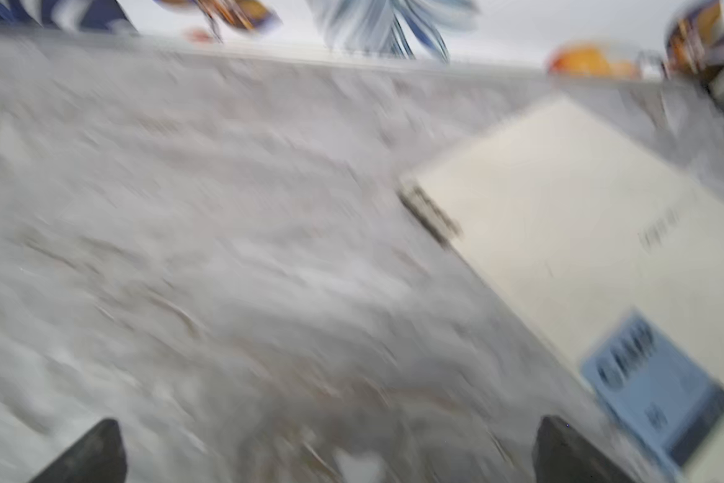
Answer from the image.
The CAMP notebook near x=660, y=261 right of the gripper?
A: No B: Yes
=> B: Yes
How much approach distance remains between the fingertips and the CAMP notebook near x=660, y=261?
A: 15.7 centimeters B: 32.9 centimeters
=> A: 15.7 centimeters
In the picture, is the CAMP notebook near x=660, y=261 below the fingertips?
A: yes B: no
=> B: no
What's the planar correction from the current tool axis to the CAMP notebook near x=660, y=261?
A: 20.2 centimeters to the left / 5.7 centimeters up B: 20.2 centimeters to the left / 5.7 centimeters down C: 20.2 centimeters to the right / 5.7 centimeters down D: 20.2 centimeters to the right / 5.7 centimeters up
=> C: 20.2 centimeters to the right / 5.7 centimeters down
